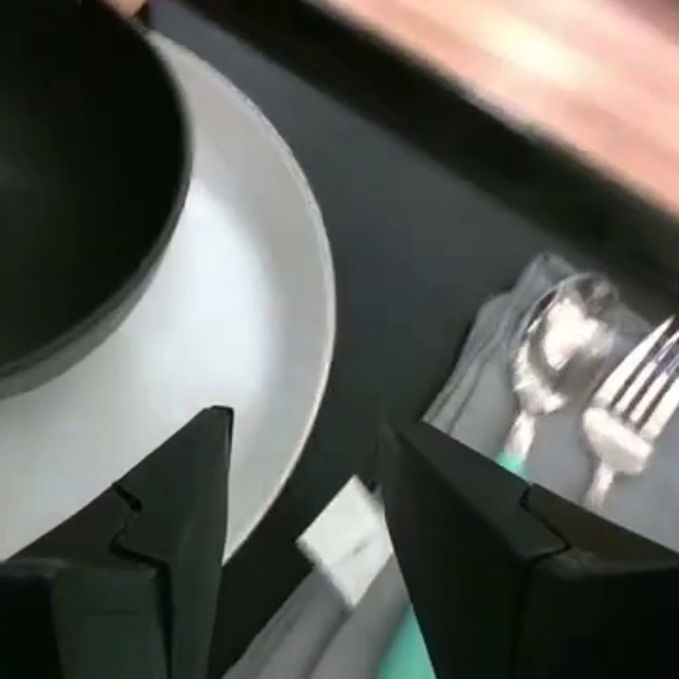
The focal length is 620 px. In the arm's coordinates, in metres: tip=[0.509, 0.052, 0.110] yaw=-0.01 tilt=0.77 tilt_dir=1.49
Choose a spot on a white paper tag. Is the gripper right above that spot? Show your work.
White paper tag: pixel (344, 544)
Where the gripper would land: (270, 512)
Error right in the image ≈ 0.023 m
Error up in the image ≈ -0.010 m
Image right, in the arm's axes = (cos(yaw), sin(yaw)) = (cos(-0.01), sin(-0.01)) = (1.000, -0.010)
Image up, in the arm's axes = (-sin(yaw), cos(yaw)) = (0.010, 1.000)
Move = error right * image right + error up * image up = 0.023 * (1.000, -0.010) + (-0.010) * (0.010, 1.000) = (0.023, -0.010) m
Goal = tip + move = (0.509, 0.052) + (0.023, -0.010) = (0.532, 0.042) m
Length of the move = sqrt(0.023^2 + (-0.010)^2) = 0.025 m
Lined up (within 0.02 m)? 0.025 >= 0.02, so no
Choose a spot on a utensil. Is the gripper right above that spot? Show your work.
Utensil: pixel (642, 393)
Where the gripper would land: (270, 512)
Error right in the image ≈ 0.152 m
Error up in the image ≈ 0.052 m
Image right, in the arm's axes = (cos(yaw), sin(yaw)) = (cos(-0.01), sin(-0.01)) = (1.000, -0.010)
Image up, in the arm's axes = (-sin(yaw), cos(yaw)) = (0.010, 1.000)
Move = error right * image right + error up * image up = 0.152 * (1.000, -0.010) + 0.052 * (0.010, 1.000) = (0.153, 0.050) m
Goal = tip + move = (0.509, 0.052) + (0.153, 0.050) = (0.662, 0.102) m
Length of the move = sqrt(0.153^2 + 0.050^2) = 0.161 m
Lined up (within 0.02 m)? 0.161 >= 0.02, so no
